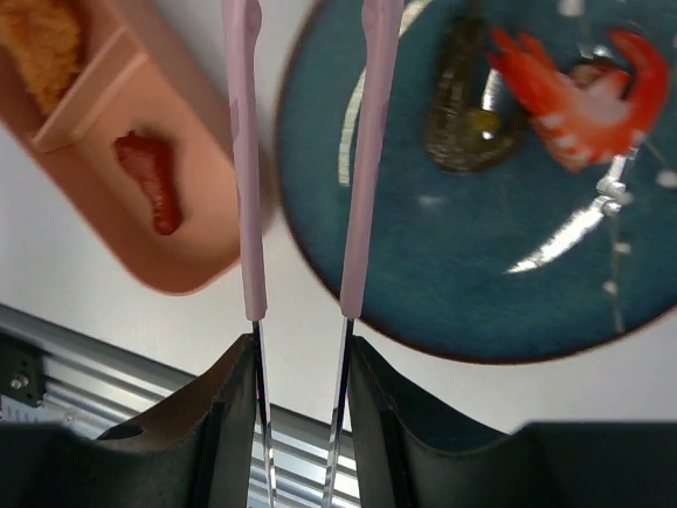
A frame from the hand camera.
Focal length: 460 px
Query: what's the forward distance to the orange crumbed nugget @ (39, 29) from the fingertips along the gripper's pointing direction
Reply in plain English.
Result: Depth-wise, along the approach, the orange crumbed nugget @ (39, 29) lies in front of the fingers by 17.0 centimetres.
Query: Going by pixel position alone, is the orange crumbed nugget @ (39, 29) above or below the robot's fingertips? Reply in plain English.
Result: The orange crumbed nugget @ (39, 29) appears above the robot's fingertips in the image.
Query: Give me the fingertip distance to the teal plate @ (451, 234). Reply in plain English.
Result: Straight-line range from the fingertips to the teal plate @ (451, 234): 13.2 centimetres.
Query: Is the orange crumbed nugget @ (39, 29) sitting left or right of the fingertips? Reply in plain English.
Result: With respect to the fingers, the orange crumbed nugget @ (39, 29) is located on the left.
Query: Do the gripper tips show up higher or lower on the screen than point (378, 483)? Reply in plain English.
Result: The gripper tips are higher in the camera image.
